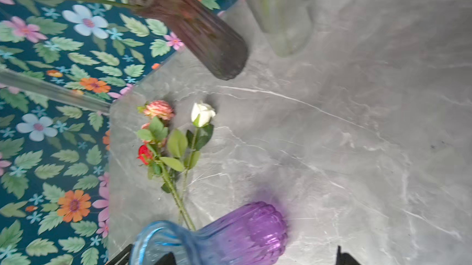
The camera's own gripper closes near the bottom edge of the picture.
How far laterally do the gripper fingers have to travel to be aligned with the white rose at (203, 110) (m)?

Left 0.115 m

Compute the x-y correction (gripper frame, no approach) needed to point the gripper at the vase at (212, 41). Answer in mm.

Left 76 mm, then up 115 mm

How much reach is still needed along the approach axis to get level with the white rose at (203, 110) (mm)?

367 mm

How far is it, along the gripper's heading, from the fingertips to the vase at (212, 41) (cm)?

34.5 cm

